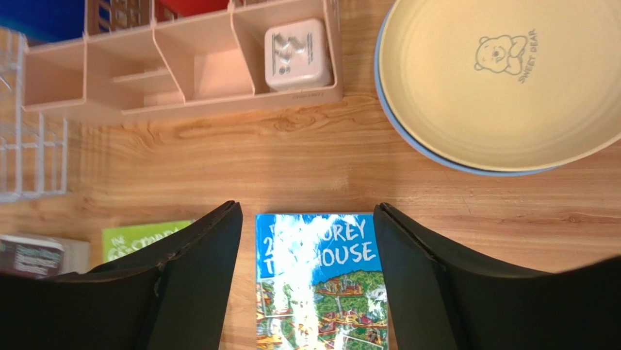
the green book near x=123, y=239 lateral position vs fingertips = left 20.8 centimetres
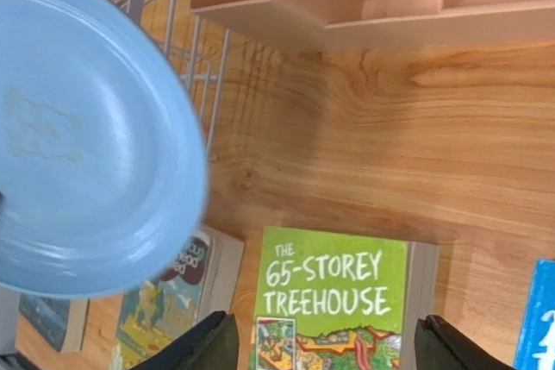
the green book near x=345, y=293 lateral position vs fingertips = right 1.3 centimetres
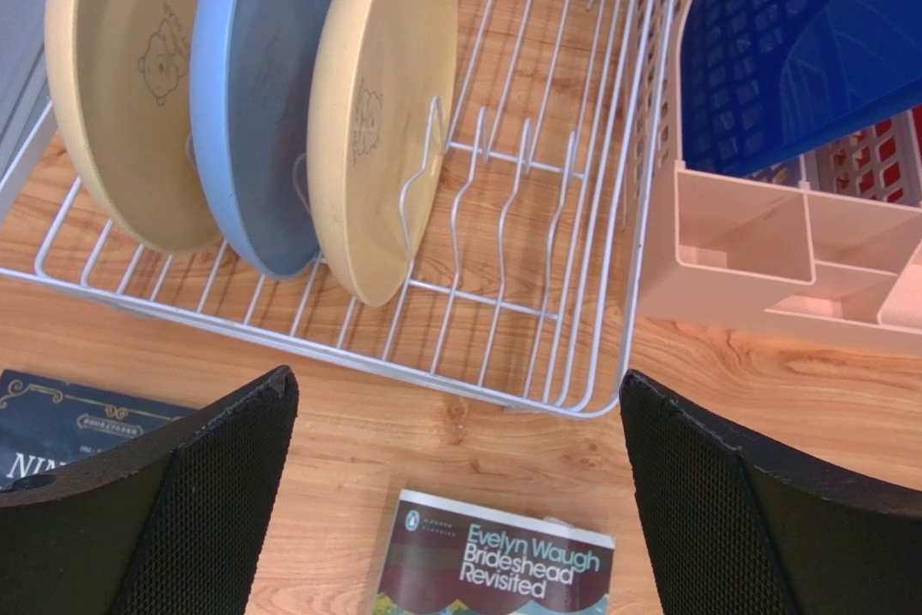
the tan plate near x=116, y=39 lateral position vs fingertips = left 14.6 centimetres
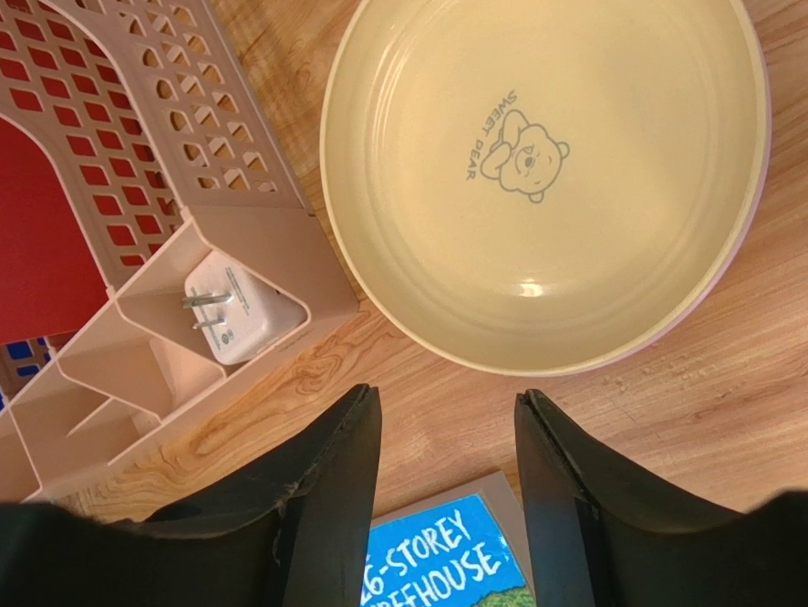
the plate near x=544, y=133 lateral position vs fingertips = right 4.5 centimetres
